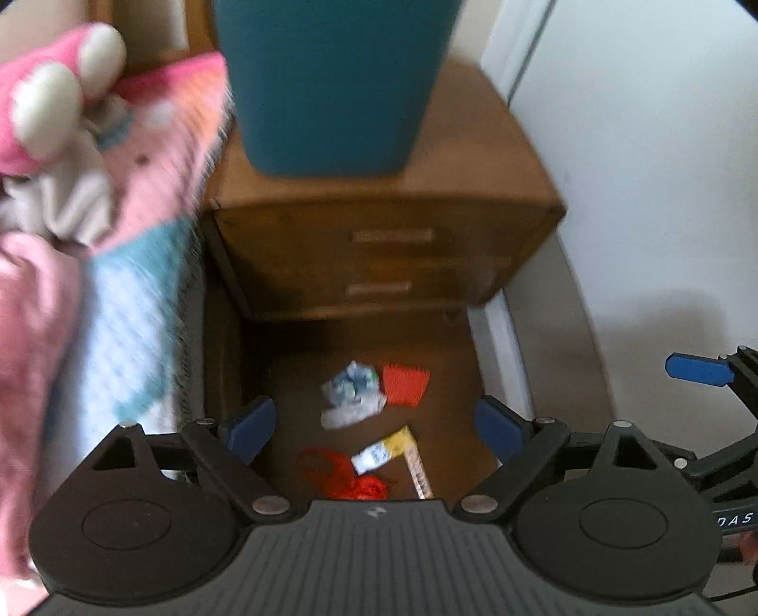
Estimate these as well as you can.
- the orange wrapper width: 110 millimetres
- range the orange wrapper at (405, 385) to the teal plastic bin at (331, 80): 677 millimetres
- further back: the wooden nightstand or the teal plastic bin: The wooden nightstand
